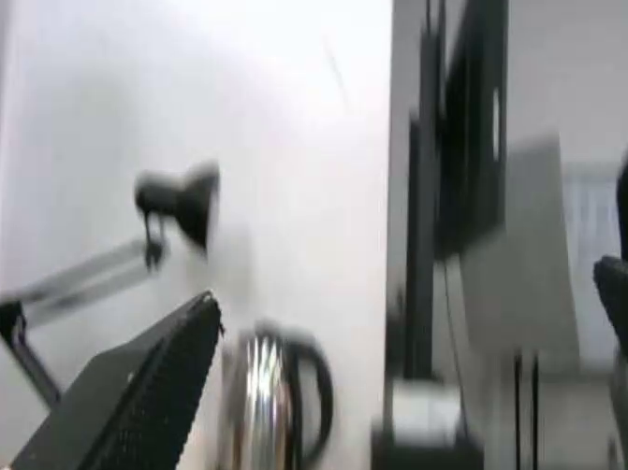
From this vantage point, how far off is the spot at [549, 464] (cm)?

Approximately 259.9 centimetres

Tell me how far into the scene the spot at [88, 249] sits, measured from the camera. I need it in cm.

Approximately 98.1 centimetres

Need depth of the spot at [313, 460] from the camera. I need it in cm.

Approximately 82.2 centimetres

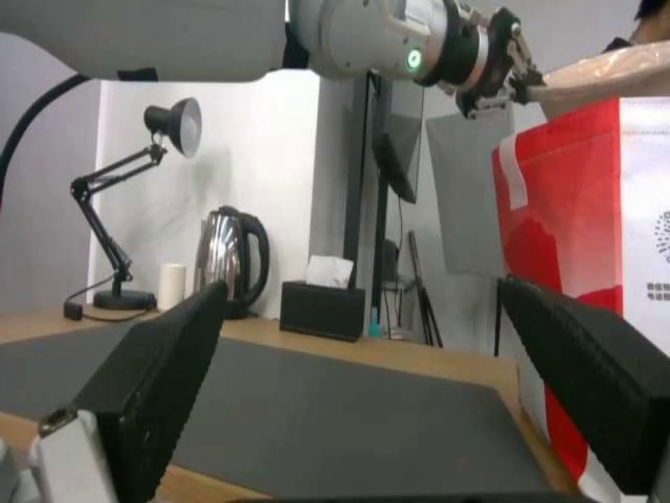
From this vantage point, how far off is the spot at [21, 263] (cm)?

Approximately 100.9 centimetres

Tell me how far into the scene the spot at [107, 294] sits, measured from the camera. I need it in cm.

Approximately 89.3 centimetres

Need depth of the spot at [579, 247] from the camera. I need it in cm.

Approximately 29.9 centimetres

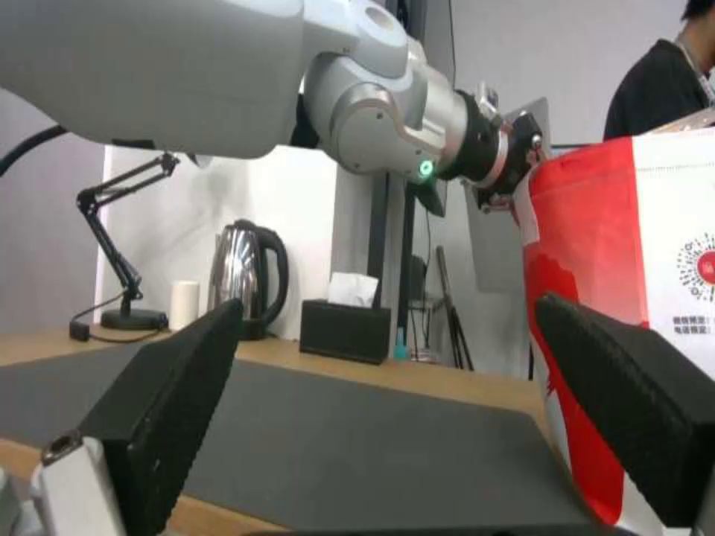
From this vantage point, how far off is the spot at [456, 239] (cm)?

Approximately 298.9 centimetres

Tell me how far into the scene the spot at [465, 52] sits, measured from the camera. I need it in cm.

Approximately 302.9 centimetres

Need depth of the spot at [506, 290] from the camera. I need it in cm.

Approximately 184.6 centimetres

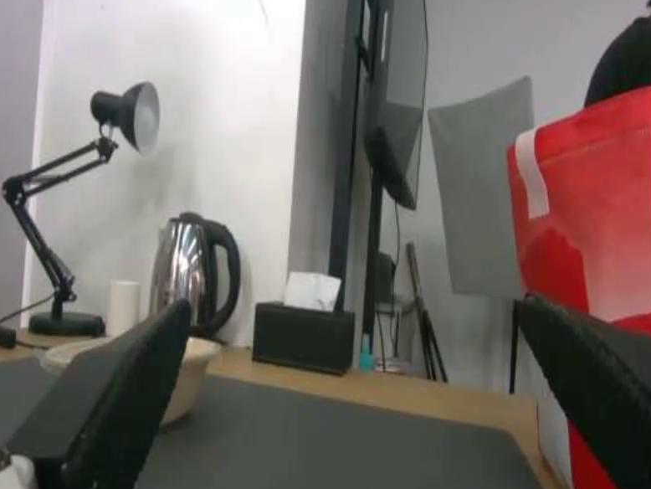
From this vantage point, how far off is the spot at [396, 48] (cm)?

Approximately 93.5 centimetres

Tell me how far into the scene the spot at [453, 48] sits, measured from the camera. I need it in cm.

Approximately 305.2 centimetres

Need depth of the spot at [158, 182] from the camera. I need it in cm.

Approximately 107.0 centimetres

